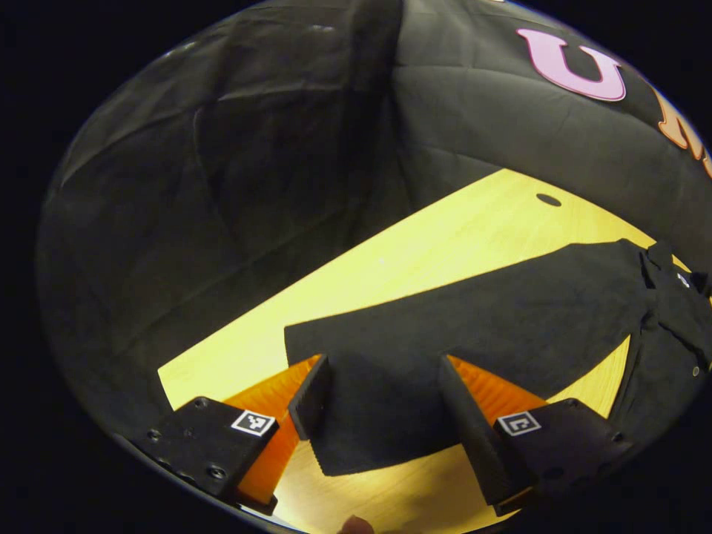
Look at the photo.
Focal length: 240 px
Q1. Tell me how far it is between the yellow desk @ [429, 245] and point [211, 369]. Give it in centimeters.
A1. 27.4 cm or so.

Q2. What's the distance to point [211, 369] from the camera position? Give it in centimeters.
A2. Roughly 16.7 cm from the viewpoint.

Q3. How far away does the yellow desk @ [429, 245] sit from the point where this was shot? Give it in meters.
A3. Looks like 0.260 m.

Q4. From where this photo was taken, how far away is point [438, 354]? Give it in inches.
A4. It's 5.8 in away.

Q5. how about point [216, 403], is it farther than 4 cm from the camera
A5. yes

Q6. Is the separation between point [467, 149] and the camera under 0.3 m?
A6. no

